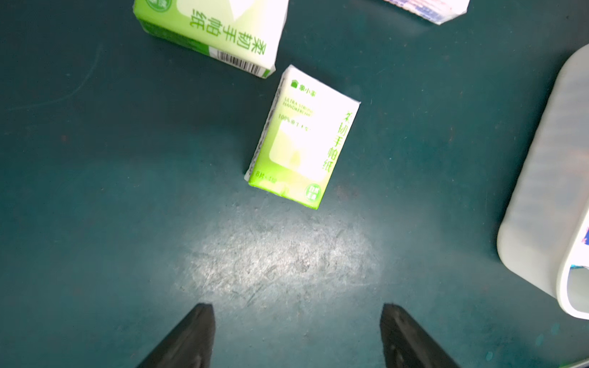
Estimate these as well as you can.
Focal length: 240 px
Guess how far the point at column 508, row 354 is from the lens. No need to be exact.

12 inches.

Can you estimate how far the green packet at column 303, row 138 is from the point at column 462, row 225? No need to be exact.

7 inches.

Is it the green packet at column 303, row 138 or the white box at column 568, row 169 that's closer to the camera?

The green packet.

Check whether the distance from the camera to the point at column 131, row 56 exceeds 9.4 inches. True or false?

False.

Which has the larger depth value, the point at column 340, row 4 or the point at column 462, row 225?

The point at column 462, row 225.

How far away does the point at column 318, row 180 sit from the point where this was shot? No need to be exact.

6 inches.

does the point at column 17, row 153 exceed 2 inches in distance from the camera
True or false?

True.

